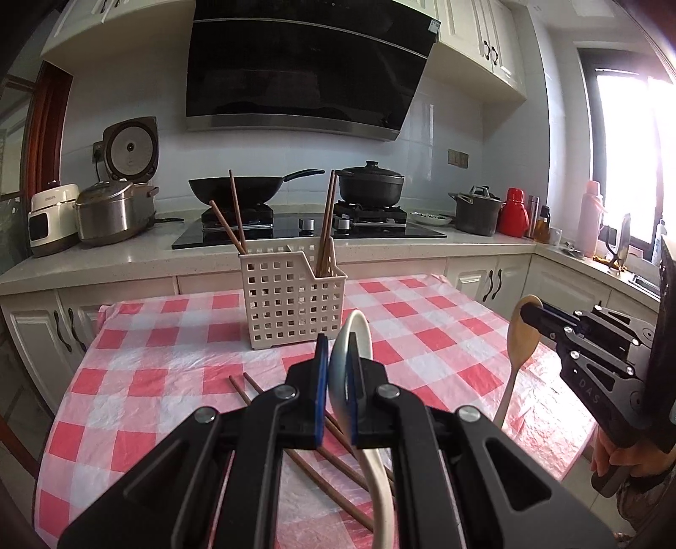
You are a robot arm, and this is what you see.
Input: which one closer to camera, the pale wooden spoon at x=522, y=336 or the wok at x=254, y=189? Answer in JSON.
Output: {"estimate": "pale wooden spoon"}
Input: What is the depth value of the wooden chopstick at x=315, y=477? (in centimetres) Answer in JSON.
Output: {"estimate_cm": 18.6}
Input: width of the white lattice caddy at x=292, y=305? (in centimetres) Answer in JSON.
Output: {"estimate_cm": 14.0}
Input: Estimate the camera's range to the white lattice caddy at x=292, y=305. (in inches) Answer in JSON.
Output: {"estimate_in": 14.1}
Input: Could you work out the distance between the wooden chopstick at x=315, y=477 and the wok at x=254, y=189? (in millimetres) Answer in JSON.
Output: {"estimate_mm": 679}
